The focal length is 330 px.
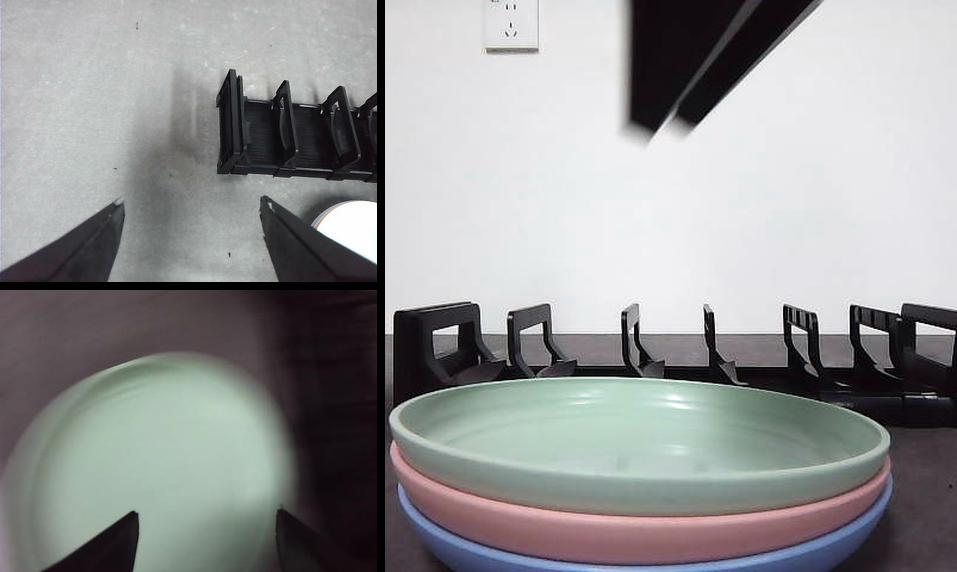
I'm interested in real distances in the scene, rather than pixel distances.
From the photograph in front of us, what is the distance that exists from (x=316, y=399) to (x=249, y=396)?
0.197ft

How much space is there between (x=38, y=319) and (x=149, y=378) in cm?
10.0

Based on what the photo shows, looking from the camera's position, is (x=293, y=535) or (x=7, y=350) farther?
(x=7, y=350)

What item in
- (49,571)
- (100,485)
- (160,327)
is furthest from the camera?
(160,327)

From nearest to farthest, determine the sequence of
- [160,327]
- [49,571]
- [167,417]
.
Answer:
[49,571] → [167,417] → [160,327]

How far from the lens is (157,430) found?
28.5cm

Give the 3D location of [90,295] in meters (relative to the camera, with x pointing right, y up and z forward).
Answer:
(-0.084, 0.117, 0.298)

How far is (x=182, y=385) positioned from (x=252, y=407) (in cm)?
6.6

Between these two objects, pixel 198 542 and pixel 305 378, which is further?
pixel 305 378

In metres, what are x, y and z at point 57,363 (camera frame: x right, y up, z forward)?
(-0.107, 0.056, 0.284)

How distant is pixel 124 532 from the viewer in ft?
0.342

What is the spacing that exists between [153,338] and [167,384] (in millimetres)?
47

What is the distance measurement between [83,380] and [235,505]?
169mm

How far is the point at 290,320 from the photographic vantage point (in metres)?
0.316

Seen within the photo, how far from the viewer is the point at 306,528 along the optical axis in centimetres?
10.1

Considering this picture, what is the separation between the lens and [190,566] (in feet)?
0.906

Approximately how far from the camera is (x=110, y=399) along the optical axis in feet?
0.912

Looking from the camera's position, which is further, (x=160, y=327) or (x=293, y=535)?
(x=160, y=327)

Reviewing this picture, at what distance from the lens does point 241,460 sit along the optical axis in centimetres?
29.7

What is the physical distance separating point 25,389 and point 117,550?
8.55 inches

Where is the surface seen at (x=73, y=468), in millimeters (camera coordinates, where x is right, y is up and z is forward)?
(-88, -29, 262)

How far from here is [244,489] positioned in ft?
0.963

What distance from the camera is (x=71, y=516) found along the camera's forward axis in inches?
10.14
